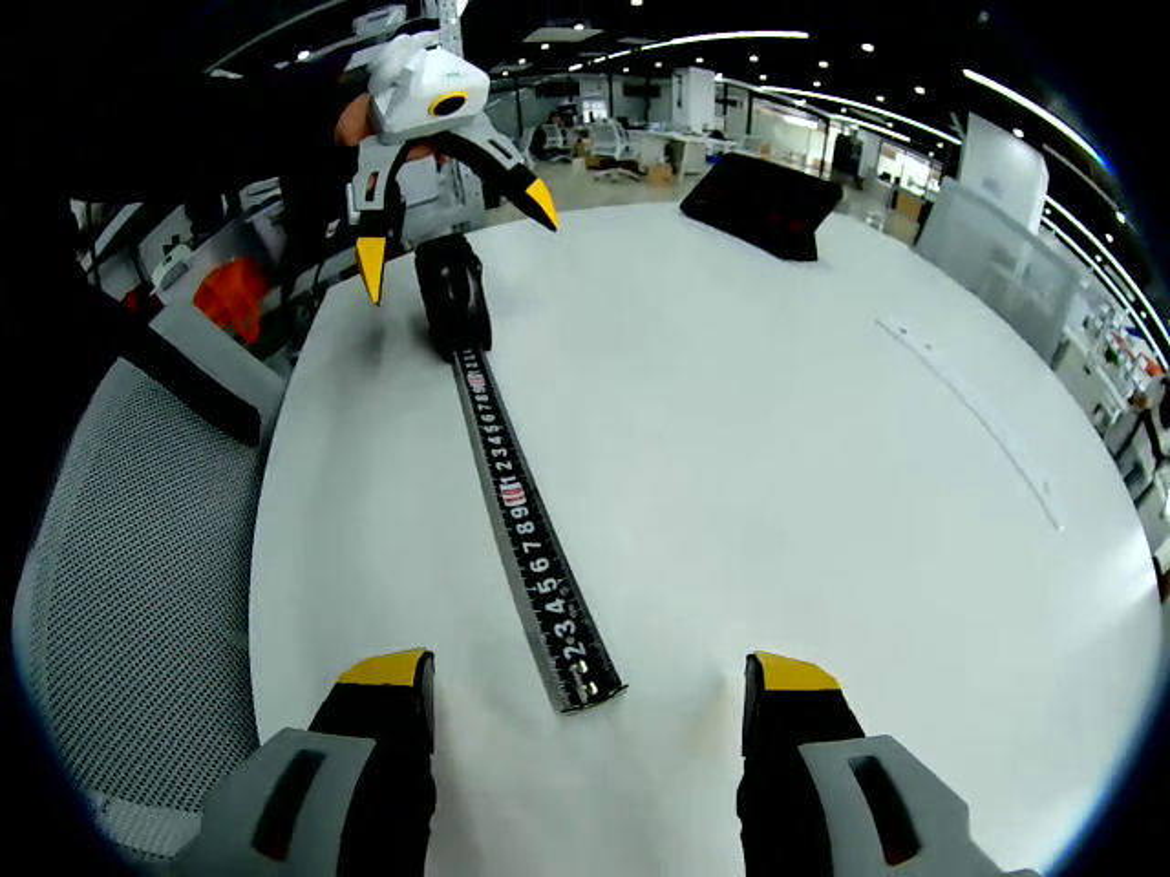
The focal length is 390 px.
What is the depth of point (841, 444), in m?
0.20
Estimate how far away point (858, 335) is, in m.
0.27
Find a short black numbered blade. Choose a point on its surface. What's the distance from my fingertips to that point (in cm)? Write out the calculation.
Where the fingertips would meet: at (600, 644), depth ≈ 12.5 cm
Short black numbered blade: at (571, 653), depth ≈ 13.4 cm
Forward = object depth - fingertip depth = 13.4 - 12.5 = 0.9 cm
Right of the fingertips ≈ -1.1 cm
Down from the fingertips ≈ 0.8 cm
Total distance = √(forward² + right² + down²) = √(0.9² + (-1.1)² + 0.8²) = 1.6 cm
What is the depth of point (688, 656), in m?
0.14
